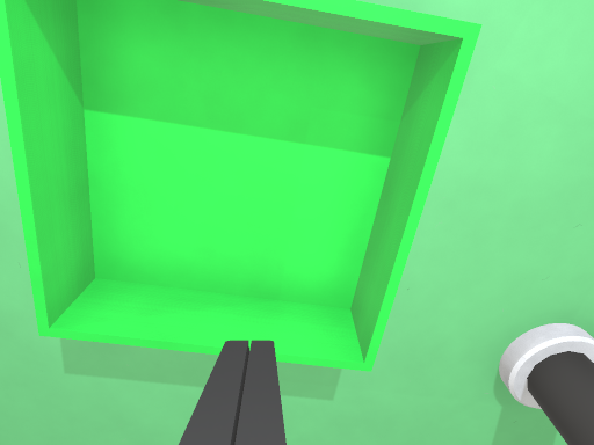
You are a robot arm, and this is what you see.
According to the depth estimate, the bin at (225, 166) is 10.5 in from the camera.
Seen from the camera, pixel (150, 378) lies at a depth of 13.8 in.
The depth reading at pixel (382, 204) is 10.6 in.
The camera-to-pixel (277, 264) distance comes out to 11.8 in.
